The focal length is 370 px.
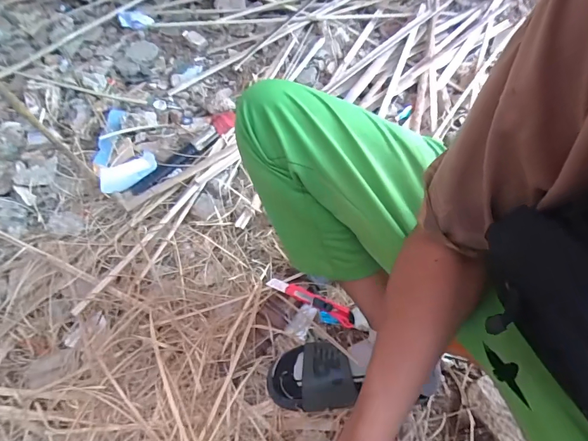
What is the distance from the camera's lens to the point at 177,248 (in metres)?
0.769

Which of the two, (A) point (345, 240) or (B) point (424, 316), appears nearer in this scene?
(B) point (424, 316)

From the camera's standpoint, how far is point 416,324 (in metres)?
0.353

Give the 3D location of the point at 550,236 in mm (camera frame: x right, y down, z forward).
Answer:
(154, 10, 220)

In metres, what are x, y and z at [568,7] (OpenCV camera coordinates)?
(0.137, -0.106, 0.183)

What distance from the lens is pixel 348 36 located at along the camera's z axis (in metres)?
1.092

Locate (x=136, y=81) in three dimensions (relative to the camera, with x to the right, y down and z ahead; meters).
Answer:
(-0.466, -0.412, 1.089)

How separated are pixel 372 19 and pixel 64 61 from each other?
96.4 centimetres

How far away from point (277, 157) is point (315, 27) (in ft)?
2.503

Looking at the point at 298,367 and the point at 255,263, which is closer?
the point at 298,367

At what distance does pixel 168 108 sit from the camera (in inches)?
40.10

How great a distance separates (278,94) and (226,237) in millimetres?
380

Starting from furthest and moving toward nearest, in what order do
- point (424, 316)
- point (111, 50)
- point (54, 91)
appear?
1. point (111, 50)
2. point (54, 91)
3. point (424, 316)

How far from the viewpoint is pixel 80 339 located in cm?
68.3

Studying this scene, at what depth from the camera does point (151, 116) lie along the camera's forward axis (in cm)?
98.6

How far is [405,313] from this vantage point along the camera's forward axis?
14.16 inches

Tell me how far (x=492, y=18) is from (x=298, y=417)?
1.168 metres

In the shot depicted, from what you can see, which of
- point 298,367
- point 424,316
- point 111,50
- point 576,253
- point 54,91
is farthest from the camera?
point 111,50

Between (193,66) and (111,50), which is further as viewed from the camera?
(111,50)

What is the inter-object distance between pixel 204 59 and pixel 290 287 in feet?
2.542

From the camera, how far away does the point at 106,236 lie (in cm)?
78.4

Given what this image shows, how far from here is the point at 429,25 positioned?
3.471 ft

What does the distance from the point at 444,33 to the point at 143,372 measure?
1.149m
